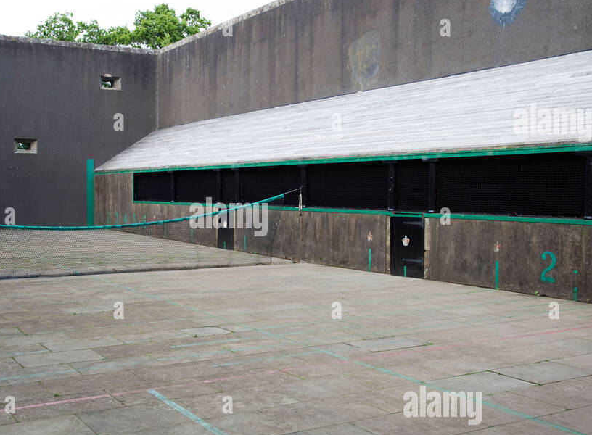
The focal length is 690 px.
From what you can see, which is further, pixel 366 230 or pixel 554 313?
pixel 366 230

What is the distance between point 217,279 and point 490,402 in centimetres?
958

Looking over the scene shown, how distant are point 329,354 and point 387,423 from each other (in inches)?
101

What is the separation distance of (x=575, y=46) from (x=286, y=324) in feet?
33.0

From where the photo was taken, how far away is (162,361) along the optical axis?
8.00m

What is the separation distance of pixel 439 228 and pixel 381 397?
9119 millimetres

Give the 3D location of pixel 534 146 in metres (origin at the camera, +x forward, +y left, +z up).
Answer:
(13.30, -4.38, 1.31)

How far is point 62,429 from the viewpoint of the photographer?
558 cm

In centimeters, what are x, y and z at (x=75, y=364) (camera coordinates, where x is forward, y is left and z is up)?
(774, 257, -171)

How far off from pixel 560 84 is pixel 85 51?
24308 millimetres

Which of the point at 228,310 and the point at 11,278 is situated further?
the point at 11,278

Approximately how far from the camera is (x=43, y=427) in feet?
18.4

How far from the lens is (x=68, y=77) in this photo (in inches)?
1271

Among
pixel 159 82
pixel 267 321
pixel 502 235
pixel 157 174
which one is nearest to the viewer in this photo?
pixel 267 321

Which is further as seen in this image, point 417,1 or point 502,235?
point 417,1

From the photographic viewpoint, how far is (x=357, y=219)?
1769 centimetres

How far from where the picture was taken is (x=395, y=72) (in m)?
20.8

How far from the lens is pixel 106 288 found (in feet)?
45.4

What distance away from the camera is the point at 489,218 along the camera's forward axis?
1443cm

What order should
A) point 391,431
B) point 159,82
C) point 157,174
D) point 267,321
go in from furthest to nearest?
point 159,82 → point 157,174 → point 267,321 → point 391,431

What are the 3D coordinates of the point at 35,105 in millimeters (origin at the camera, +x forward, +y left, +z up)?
(31374, 12143, 5252)

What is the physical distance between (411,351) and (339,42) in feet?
52.3

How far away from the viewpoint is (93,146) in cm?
3302
